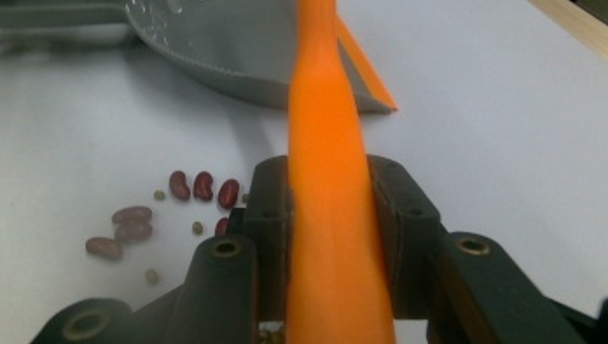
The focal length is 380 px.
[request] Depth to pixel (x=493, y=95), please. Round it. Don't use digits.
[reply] twenty-five centimetres
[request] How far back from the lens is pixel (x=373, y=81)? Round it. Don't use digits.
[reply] twenty-four centimetres
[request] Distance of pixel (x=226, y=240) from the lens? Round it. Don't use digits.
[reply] seven centimetres
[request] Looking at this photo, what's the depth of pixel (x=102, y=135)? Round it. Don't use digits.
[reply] nineteen centimetres
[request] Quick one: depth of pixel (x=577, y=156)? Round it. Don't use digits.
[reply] twenty-two centimetres
